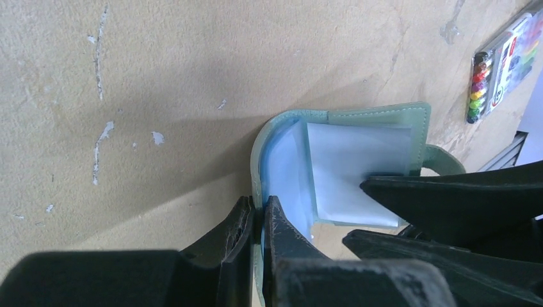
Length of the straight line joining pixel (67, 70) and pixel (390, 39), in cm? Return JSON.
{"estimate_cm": 20.3}
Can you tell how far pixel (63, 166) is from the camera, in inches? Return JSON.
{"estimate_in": 4.5}
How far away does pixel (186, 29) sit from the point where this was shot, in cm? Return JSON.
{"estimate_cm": 12.2}
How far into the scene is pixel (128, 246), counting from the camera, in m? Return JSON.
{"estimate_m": 0.145}
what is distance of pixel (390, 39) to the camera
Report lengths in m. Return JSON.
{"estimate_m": 0.206}
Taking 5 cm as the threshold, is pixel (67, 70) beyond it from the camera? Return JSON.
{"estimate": true}
